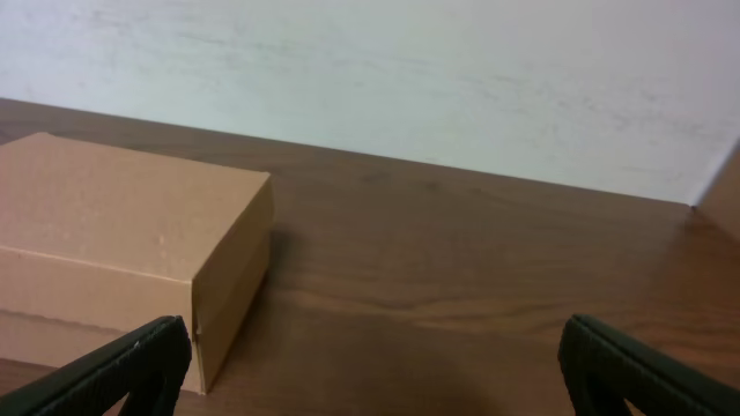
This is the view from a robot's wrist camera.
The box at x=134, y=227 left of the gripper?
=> yes
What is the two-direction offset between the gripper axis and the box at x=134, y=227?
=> 5.3 in left, 1.2 in down
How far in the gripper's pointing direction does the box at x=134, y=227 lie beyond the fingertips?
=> 4.7 in
